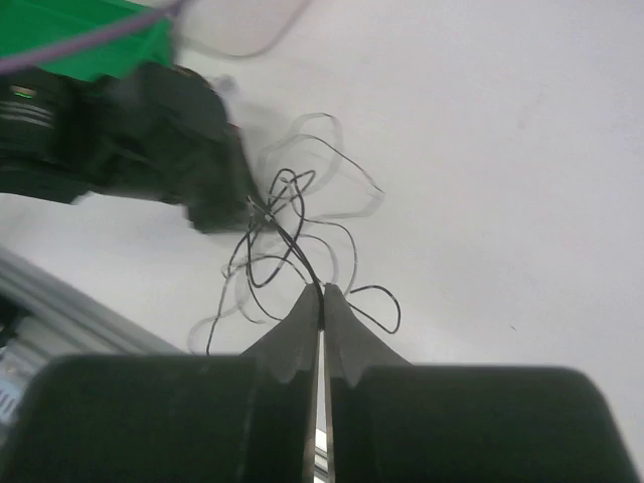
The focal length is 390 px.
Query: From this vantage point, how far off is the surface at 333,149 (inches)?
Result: 20.2
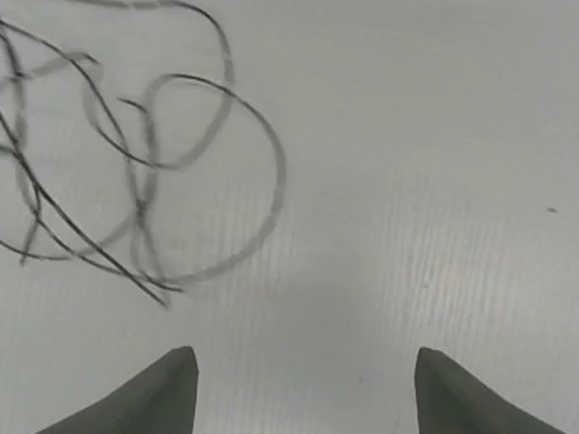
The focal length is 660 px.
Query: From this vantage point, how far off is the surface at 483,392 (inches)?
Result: 4.3
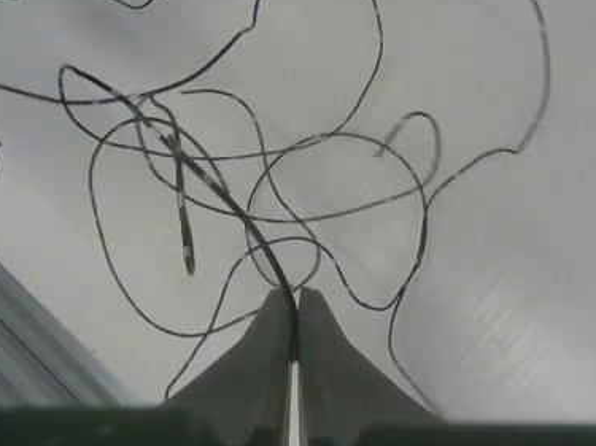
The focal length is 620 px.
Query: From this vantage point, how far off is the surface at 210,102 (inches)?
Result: 14.8
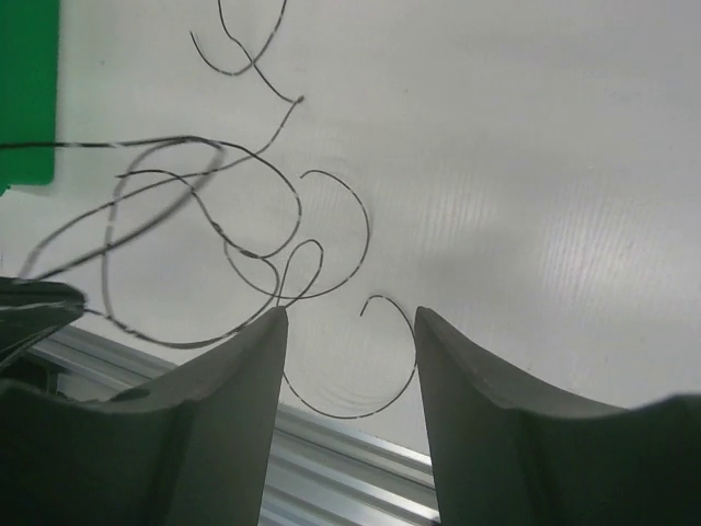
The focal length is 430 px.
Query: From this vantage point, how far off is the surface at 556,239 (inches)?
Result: 10.7
